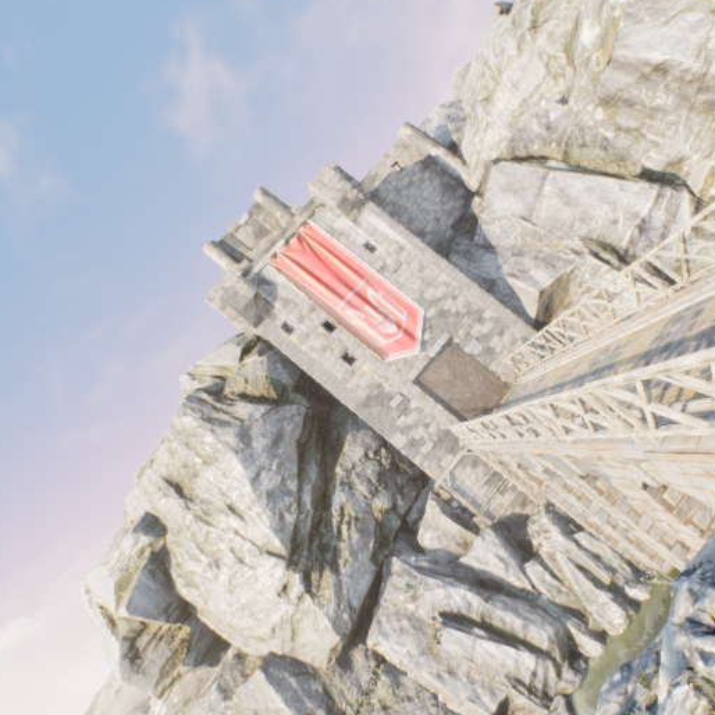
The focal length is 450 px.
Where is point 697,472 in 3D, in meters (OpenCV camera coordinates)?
(5.07, 1.71, 6.18)

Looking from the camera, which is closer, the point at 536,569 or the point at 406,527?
the point at 536,569

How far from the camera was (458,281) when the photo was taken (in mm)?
22830

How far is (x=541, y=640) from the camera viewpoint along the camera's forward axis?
16.4 m

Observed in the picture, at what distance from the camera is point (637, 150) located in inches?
804

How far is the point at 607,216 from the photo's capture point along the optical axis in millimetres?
20872

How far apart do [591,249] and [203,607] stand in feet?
86.4

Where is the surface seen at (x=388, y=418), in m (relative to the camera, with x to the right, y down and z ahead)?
(1.58, 3.00, 21.78)

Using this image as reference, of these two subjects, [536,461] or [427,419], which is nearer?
[536,461]

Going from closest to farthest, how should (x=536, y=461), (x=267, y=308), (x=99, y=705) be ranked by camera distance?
(x=536, y=461), (x=267, y=308), (x=99, y=705)

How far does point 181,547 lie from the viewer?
23809mm

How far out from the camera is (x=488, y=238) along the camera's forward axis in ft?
81.7

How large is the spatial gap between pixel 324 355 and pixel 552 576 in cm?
1443

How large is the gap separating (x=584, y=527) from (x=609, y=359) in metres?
10.6

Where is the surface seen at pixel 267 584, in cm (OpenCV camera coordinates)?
(-410, 1049, 2031)

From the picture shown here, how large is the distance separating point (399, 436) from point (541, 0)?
24788mm

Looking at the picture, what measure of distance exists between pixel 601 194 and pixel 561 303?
17.7 feet

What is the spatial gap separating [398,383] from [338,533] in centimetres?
779

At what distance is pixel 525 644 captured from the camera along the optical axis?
54.5 ft

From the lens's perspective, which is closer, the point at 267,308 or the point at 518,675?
the point at 518,675

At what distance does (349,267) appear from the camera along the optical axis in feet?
76.3

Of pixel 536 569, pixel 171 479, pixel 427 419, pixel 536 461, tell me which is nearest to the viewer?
pixel 536 461

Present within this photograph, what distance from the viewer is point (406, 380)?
22077 mm
